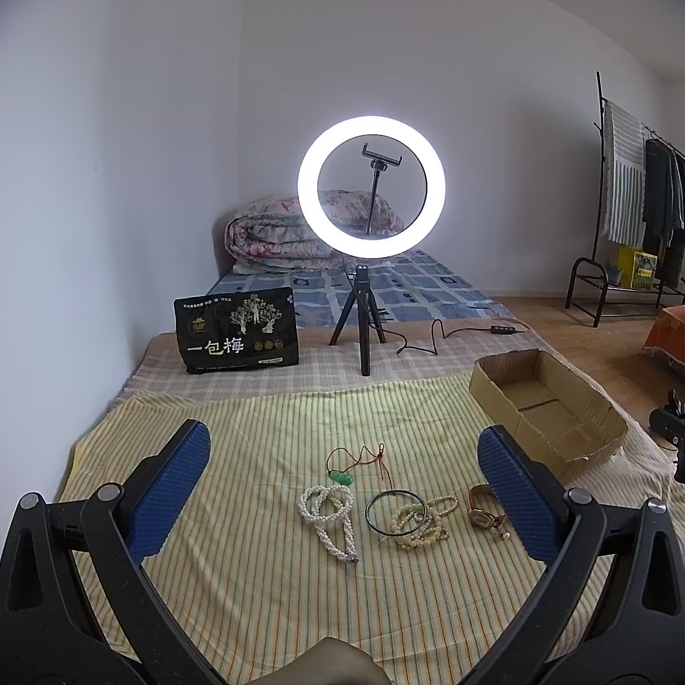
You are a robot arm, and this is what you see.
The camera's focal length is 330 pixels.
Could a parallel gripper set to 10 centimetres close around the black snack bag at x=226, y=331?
No.
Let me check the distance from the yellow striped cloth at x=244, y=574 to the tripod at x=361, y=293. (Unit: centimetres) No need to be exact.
approx 50 centimetres
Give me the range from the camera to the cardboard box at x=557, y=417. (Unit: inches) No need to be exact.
Close to 18 inches.
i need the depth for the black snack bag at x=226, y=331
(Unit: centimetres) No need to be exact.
Roughly 59 centimetres.
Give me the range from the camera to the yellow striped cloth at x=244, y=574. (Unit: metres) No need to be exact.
0.25 metres, roughly.
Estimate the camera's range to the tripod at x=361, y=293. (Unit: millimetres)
Looks like 614 millimetres.
